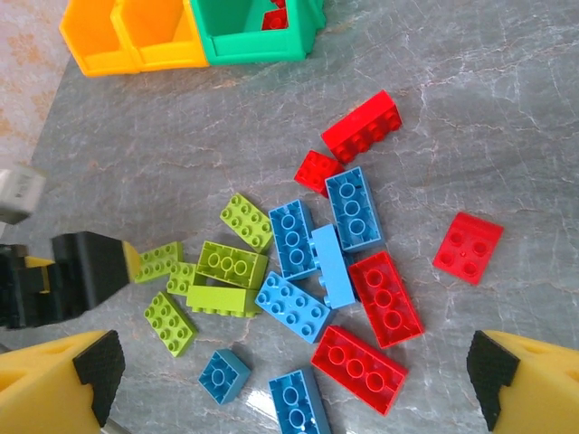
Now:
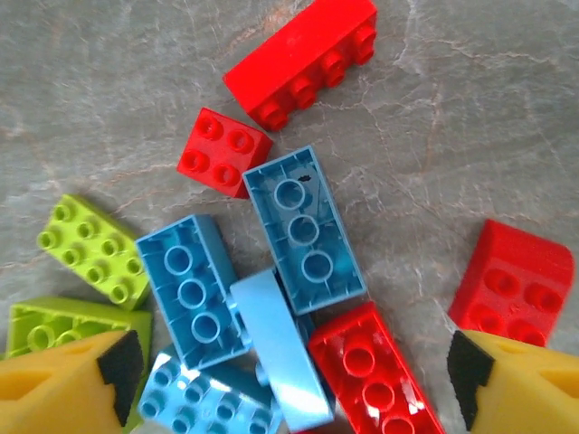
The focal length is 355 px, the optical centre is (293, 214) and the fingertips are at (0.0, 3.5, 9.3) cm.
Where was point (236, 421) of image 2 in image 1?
[305, 309]
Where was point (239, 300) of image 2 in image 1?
[315, 238]
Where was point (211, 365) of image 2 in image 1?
[296, 276]
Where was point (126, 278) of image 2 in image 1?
[259, 235]
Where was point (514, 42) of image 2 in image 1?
[479, 118]
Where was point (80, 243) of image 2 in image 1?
[240, 216]
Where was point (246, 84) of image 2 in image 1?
[331, 138]
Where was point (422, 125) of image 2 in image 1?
[425, 161]
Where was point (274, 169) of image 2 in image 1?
[341, 178]
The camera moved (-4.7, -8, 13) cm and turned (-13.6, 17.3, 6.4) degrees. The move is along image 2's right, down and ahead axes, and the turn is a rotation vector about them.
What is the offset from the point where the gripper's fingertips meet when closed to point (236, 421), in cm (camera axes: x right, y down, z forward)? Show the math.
Match in image 1: (305, 309)
Lens distortion: small
Without the rotation = (305, 309) rotated by (13.6, -17.3, -6.4) degrees = (203, 228)
Parallax in y = 228 - 421 = -193 px
Pixels from centre = 228 - 214 = 14 px
Depth = (focal length * move down - pixels from centre * move ahead) / parallax = (355 * (-8) - 14 * 13) / (-193) = (-2840 - 182) / (-193) = -3022 / (-193) = 15.7 cm
Right of the camera = (x - centre x) * depth / focal length = (236 - 293) * 15.7 / 355 = -2.5 cm
Down from the camera = (y - centre y) * depth / focal length = (421 - 214) * 15.7 / 355 = 9.2 cm
From the fingertips = (right, down, depth) - fingertips = (-2.5, 9.2, 15.7) - (0.0, 3.5, 9.3) = (-2.5, 5.7, 6.4) cm
Would the fingertips close on that exact spot? no
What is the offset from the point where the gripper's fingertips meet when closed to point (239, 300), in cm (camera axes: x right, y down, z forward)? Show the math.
Match in image 1: (315, 238)
Lens distortion: small
Without the rotation = (315, 238) rotated by (13.6, -17.3, -6.4) degrees = (203, 156)
Parallax in y = 156 - 300 = -144 px
Pixels from centre = 156 - 214 = -58 px
Depth = (focal length * move down - pixels from centre * move ahead) / parallax = (355 * (-8) - (-58) * 13) / (-144) = (-2840 - (-754)) / (-144) = -2086 / (-144) = 14.5 cm
Right of the camera = (x - centre x) * depth / focal length = (239 - 293) * 14.5 / 355 = -2.2 cm
Down from the camera = (y - centre y) * depth / focal length = (300 - 214) * 14.5 / 355 = 3.5 cm
From the fingertips = (right, down, depth) - fingertips = (-2.2, 3.5, 14.5) - (0.0, 3.5, 9.3) = (-2.2, 0.0, 5.2) cm
Would the fingertips close on that exact spot? no
